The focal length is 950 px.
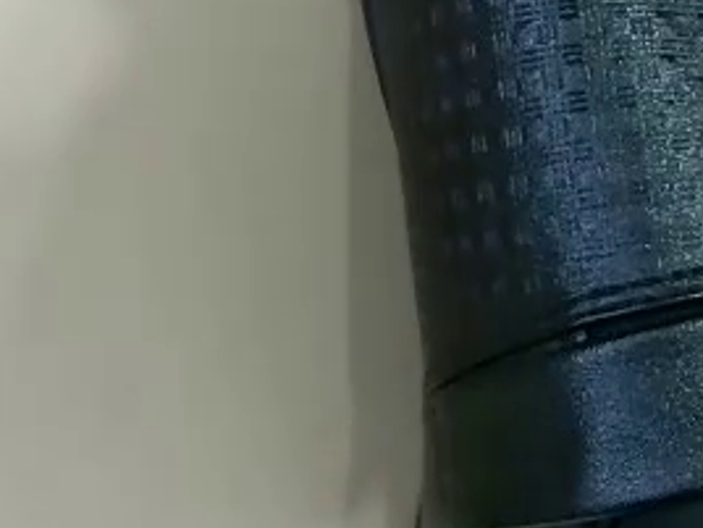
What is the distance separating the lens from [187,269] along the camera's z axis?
0.573 ft

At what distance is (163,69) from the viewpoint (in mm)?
160

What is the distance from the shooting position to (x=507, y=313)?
0.123 m

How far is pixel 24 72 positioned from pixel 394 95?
6.4cm

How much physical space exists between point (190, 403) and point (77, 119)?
0.198ft

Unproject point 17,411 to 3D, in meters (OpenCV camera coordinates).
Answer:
(-0.066, 0.028, 0.178)

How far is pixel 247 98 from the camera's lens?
165 millimetres

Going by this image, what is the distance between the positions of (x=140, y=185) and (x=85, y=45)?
2.7cm

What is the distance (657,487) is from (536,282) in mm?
30

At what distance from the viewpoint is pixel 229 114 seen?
0.166m

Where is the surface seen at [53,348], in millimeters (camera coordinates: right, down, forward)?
(-56, 16, 175)

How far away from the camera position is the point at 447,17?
0.128 m

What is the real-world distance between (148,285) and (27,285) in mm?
23

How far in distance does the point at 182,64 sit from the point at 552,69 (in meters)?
0.070

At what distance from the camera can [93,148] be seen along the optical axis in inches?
6.40

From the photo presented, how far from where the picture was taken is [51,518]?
0.189 metres

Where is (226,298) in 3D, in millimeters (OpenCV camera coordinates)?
(-23, 6, 179)

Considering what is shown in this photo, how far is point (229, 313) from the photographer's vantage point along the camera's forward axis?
180mm
